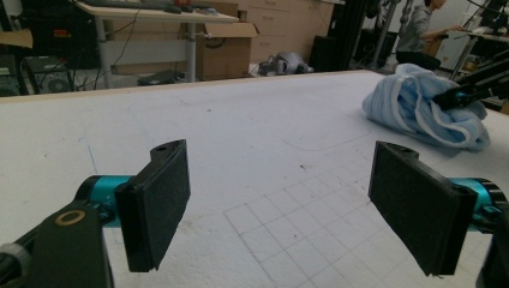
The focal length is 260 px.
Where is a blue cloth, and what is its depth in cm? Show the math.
Pixel: (400, 107)
Endpoints: (420, 138), (442, 78)
Apparent span = √((442 − 420)² + (138 − 78)²) = 64 px
Real span ≈ 8.0 cm
Depth = focal length × real span / apparent span = 260 × 8.0 / 64 = 32.5 cm
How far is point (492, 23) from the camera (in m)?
2.981
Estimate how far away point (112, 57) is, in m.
1.617
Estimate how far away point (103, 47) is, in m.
1.527
